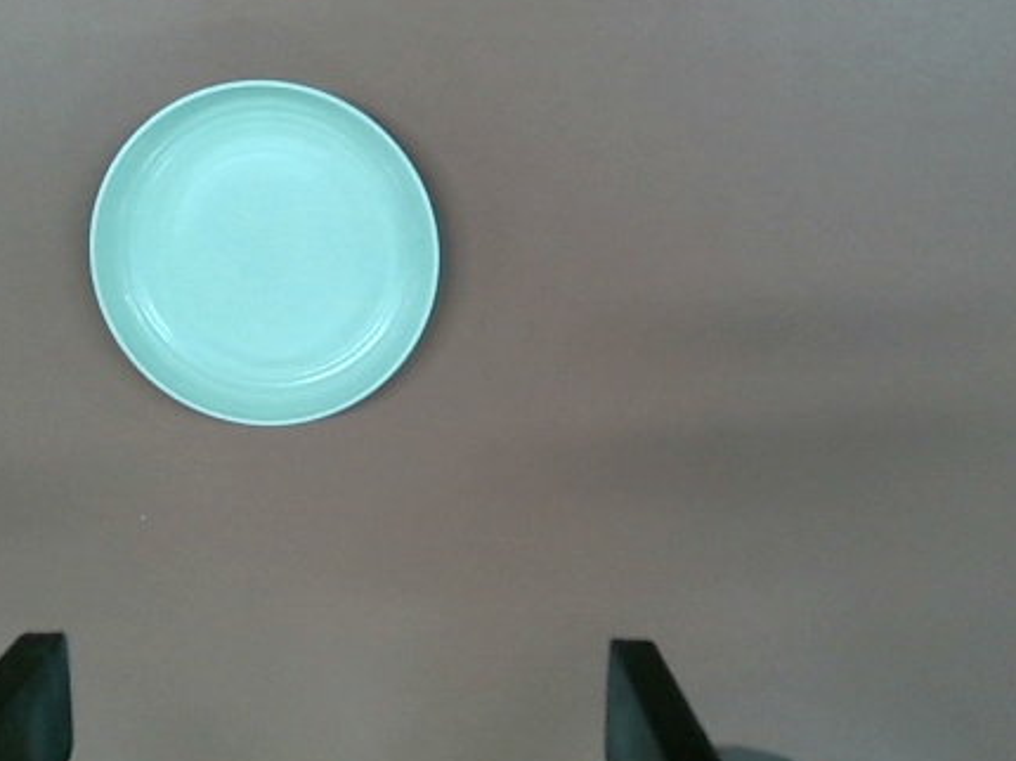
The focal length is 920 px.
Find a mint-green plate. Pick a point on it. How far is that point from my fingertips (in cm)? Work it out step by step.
Where the fingertips would meet: pixel (347, 660), depth ~ 16.4 cm
Mint-green plate: pixel (263, 223), depth ~ 53.7 cm
Forward = object depth - fingertip depth = 53.7 - 16.4 = 37.3 cm
Right of the fingertips ~ -7.4 cm
Down from the fingertips ~ -12.1 cm
Straight-line distance = sqrt(forward**2 + right**2 + down**2) = sqrt(37.3**2 + (-7.4)**2 + (-12.1)**2) = 39.9 cm
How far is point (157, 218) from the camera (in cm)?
53.2
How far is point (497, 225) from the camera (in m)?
0.544
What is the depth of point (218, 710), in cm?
62.0
